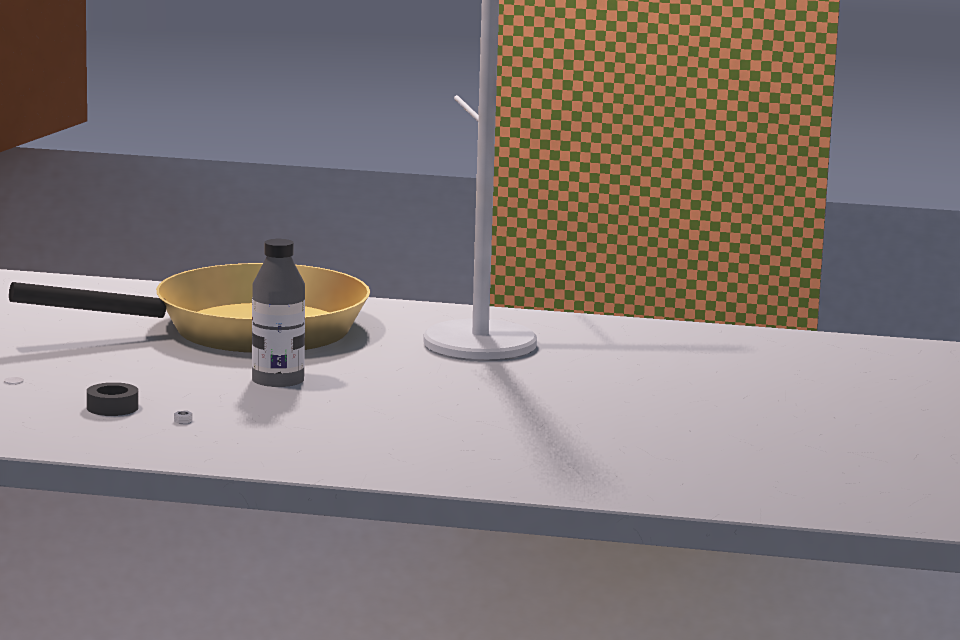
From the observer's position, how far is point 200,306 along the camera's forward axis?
2909 mm

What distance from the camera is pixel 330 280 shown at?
9.616 ft

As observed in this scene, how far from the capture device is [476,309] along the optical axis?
2799 millimetres

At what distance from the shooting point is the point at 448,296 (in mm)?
5993

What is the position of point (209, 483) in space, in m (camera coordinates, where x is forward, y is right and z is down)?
(2.378, -0.254, 0.154)

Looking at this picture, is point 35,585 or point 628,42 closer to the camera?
point 35,585

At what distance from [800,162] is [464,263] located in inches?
73.10

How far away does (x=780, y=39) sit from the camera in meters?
4.497

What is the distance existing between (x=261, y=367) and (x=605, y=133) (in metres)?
2.041

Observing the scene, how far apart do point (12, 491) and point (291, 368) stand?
209.1 centimetres

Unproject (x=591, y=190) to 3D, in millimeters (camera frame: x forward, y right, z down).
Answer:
(4631, 204, -237)

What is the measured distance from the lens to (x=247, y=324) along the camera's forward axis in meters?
2.736

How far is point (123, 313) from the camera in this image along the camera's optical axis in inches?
109.58

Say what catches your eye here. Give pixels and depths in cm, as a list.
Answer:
- pan [218,299]: 292.9 cm

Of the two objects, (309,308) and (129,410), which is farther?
(309,308)

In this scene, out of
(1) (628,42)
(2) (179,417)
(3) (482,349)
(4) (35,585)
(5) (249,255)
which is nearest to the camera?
(2) (179,417)

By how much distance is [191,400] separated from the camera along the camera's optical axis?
2596 mm

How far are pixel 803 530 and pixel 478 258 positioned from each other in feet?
2.071
